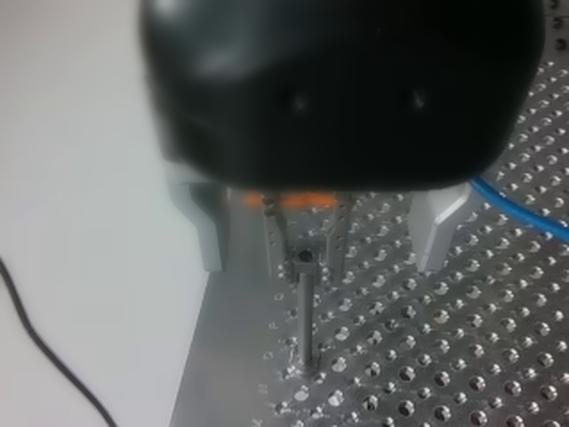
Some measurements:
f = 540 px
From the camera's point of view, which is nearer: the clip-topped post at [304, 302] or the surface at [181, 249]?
The clip-topped post at [304, 302] is closest.
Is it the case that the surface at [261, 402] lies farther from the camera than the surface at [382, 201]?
No
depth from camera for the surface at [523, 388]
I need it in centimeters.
31.2 cm.
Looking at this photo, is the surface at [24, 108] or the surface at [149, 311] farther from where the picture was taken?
the surface at [24, 108]
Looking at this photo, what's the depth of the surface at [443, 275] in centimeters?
Roughly 35.6 cm from the viewpoint.
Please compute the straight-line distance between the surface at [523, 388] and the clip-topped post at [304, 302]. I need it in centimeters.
The distance is about 15.2 cm.
